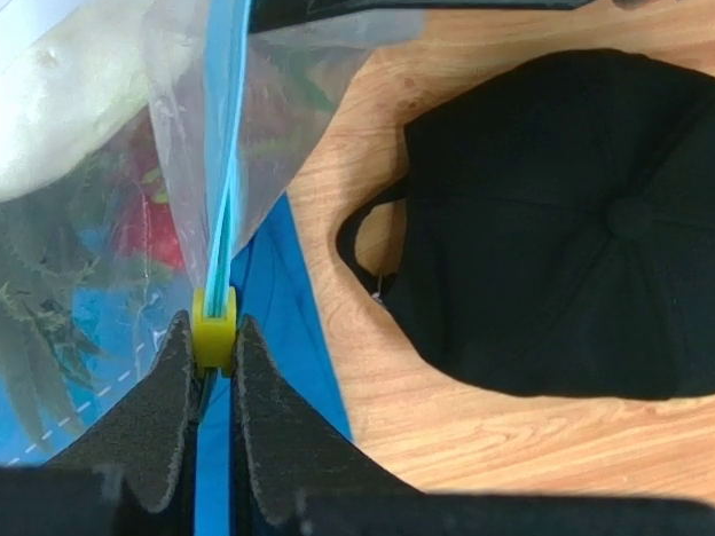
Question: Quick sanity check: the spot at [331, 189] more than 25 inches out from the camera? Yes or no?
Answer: no

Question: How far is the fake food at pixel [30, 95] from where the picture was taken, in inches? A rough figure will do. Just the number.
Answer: 7

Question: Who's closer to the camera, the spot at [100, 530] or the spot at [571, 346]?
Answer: spot at [100, 530]

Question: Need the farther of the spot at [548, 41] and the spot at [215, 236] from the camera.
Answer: spot at [548, 41]

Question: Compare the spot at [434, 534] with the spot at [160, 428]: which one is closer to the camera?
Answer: spot at [434, 534]

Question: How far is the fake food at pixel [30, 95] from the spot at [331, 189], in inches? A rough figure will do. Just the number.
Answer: 8

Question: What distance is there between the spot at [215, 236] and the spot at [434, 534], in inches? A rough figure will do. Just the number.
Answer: 4

